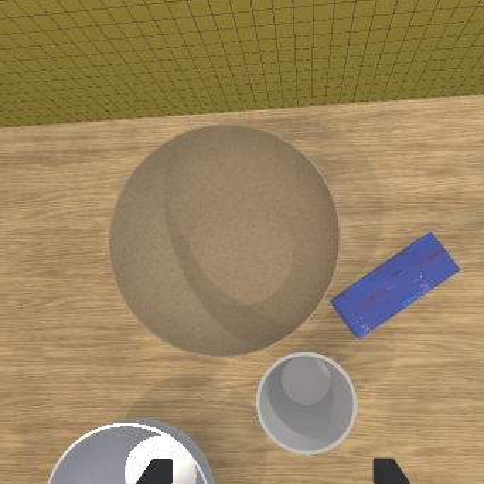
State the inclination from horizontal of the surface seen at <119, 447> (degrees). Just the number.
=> 51
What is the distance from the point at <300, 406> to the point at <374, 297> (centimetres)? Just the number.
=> 13.8
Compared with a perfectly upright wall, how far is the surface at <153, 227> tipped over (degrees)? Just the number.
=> 30
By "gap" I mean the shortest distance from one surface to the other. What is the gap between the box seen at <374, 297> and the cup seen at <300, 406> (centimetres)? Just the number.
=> 3.4
